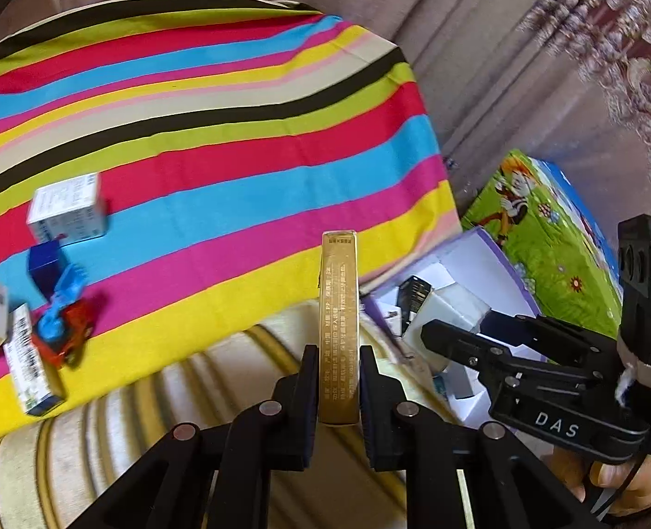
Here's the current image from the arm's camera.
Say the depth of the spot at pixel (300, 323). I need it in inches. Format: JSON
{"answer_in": 7.3}
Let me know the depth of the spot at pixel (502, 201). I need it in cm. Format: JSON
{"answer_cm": 59.4}
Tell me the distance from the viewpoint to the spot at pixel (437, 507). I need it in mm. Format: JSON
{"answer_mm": 37}
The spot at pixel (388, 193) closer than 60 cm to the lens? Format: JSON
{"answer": true}
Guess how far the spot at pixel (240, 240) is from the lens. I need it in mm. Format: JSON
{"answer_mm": 240}
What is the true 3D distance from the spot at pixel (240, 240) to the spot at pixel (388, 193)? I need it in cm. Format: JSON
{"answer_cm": 19.6}
